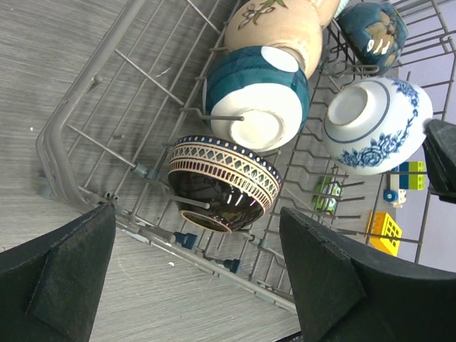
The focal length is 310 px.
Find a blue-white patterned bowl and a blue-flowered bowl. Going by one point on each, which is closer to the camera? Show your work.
Blue-white patterned bowl: at (380, 108), depth ≈ 30.5 cm
Blue-flowered bowl: at (370, 21), depth ≈ 43.1 cm
Compare the depths: 30.5 < 43.1
Answer: blue-white patterned bowl
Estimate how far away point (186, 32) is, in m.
0.382
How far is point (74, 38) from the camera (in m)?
0.303
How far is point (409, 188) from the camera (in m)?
0.689
